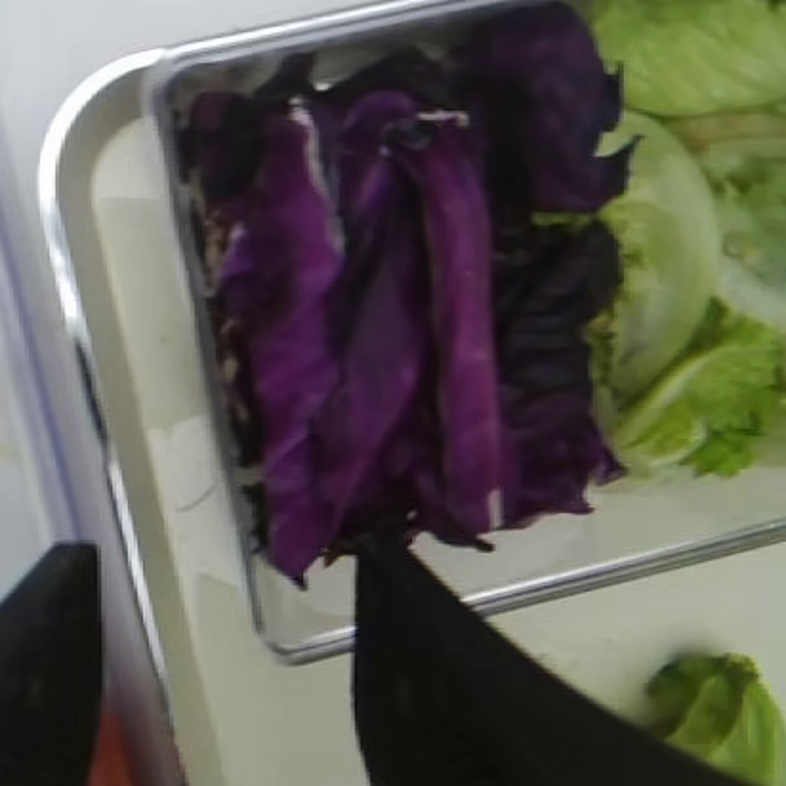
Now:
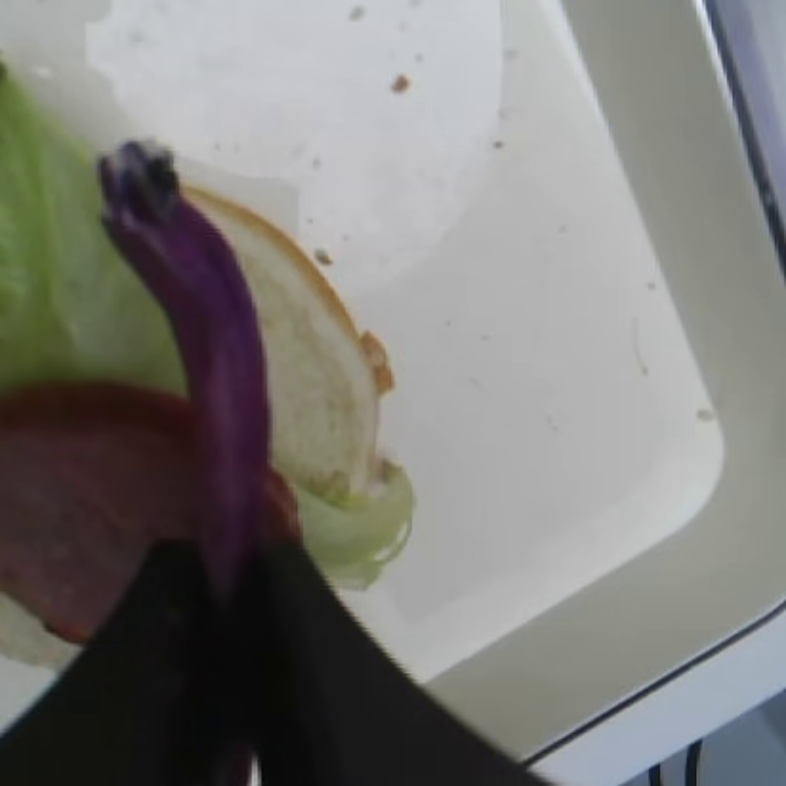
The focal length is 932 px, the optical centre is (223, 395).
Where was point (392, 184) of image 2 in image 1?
out of view
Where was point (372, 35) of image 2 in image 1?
out of view
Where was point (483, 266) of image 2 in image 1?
out of view
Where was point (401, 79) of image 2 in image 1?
out of view
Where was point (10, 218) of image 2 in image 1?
[744, 748]
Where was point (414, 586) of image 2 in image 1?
out of view
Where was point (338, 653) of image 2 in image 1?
on the gripper
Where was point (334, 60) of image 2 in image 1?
out of view
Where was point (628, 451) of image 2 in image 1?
out of view
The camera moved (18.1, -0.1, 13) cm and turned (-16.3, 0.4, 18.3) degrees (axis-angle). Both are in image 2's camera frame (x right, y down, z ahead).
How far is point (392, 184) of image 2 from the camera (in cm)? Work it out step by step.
In image 1: out of view, so can't triangulate
Depth by eye ≈ 16.8 cm
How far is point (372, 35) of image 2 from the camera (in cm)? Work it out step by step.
In image 1: out of view, so can't triangulate
Depth by eye ≈ 15.7 cm
